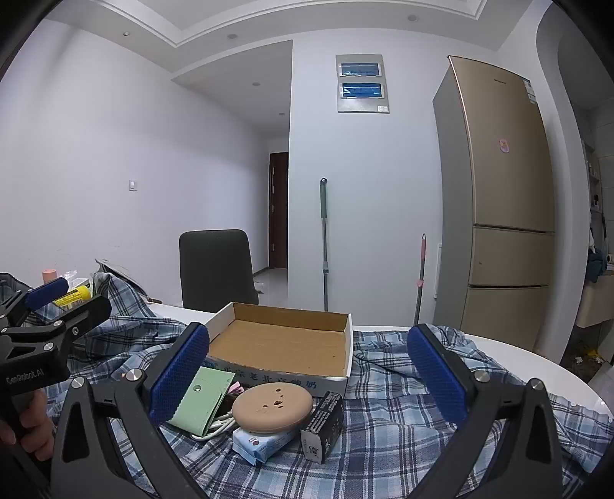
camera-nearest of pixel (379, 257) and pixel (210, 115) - Pixel (379, 257)
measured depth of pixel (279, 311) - 44 centimetres
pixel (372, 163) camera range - 128 centimetres
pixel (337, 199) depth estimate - 136 centimetres
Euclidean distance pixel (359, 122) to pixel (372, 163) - 28 centimetres
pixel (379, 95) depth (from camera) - 118 centimetres
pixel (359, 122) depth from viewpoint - 125 centimetres
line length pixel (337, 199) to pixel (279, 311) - 105 centimetres
